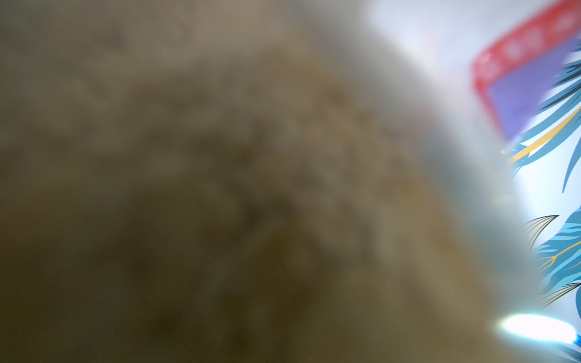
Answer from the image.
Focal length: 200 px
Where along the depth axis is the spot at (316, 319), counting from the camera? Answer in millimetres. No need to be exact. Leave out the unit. 65
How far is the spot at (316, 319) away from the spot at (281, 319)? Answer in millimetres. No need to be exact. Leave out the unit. 11
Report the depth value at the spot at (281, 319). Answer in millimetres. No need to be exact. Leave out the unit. 63
